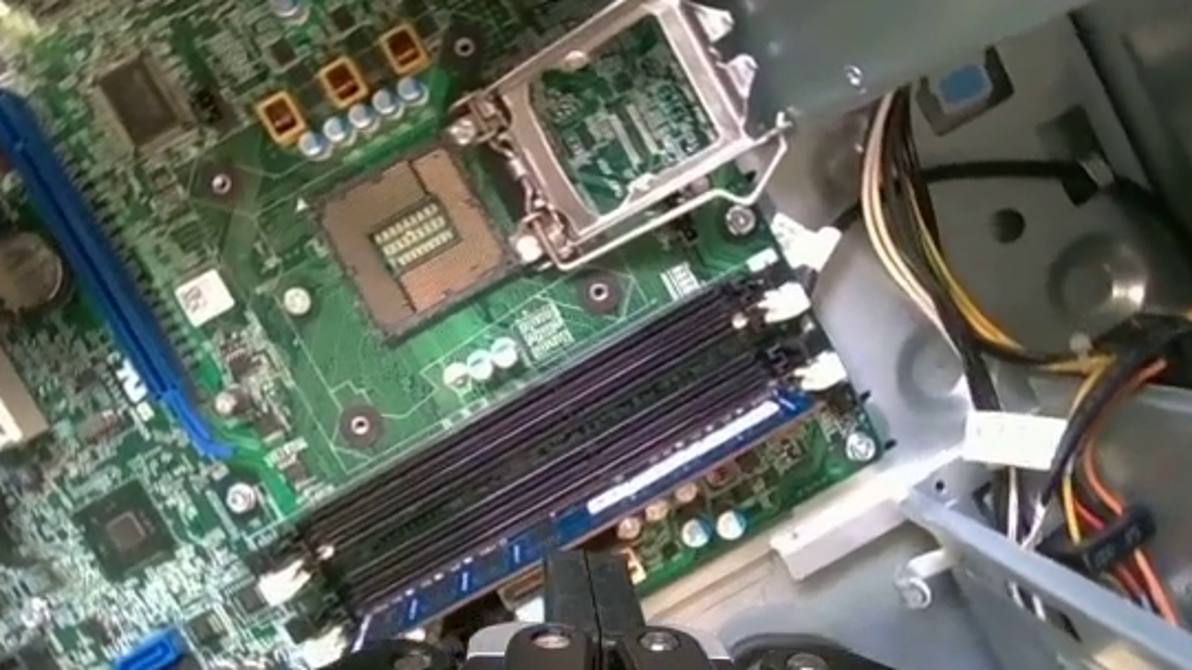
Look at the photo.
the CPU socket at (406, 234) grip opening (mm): 40
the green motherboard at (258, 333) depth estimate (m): 0.238
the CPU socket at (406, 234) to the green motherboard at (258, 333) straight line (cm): 4.9
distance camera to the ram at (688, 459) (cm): 22.1
